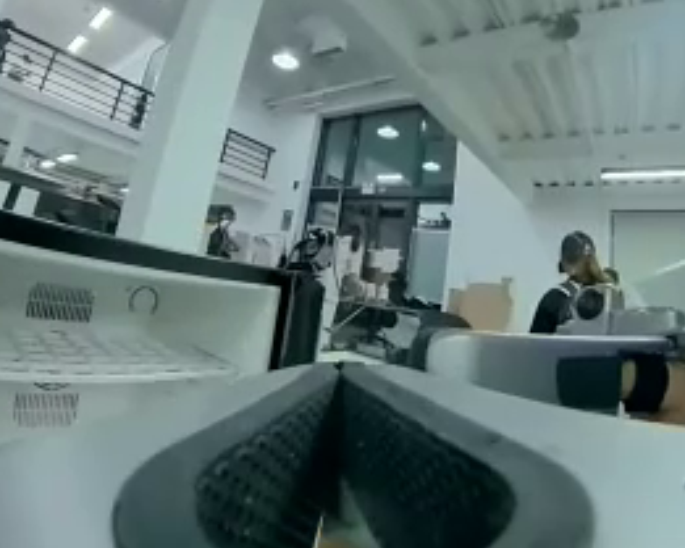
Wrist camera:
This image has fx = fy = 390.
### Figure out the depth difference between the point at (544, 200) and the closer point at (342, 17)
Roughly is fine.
The point at (544, 200) sits deeper in the scene than the point at (342, 17), by 8 ft.

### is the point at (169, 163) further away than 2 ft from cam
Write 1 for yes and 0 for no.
1

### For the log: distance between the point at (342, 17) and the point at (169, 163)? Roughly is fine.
Taking depth into account, the point at (342, 17) and the point at (169, 163) are 5 ft apart.

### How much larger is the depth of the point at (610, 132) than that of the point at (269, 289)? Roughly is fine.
The depth offset of the point at (610, 132) relative to the point at (269, 289) is 9 ft.

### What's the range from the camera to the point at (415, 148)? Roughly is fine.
Judging by eye, the point at (415, 148) is 15 ft from the camera.

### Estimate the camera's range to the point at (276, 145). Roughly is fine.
The point at (276, 145) has a depth from the camera of 16 ft.

